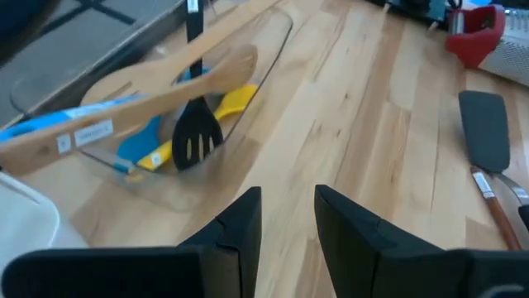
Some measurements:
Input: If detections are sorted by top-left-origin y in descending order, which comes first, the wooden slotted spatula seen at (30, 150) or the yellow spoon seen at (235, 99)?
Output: the wooden slotted spatula
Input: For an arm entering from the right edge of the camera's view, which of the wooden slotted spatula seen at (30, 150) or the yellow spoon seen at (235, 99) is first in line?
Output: the yellow spoon
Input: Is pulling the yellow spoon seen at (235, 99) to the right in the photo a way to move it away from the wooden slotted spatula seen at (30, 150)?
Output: yes
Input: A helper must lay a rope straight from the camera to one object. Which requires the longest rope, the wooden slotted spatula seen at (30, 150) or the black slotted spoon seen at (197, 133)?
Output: the black slotted spoon
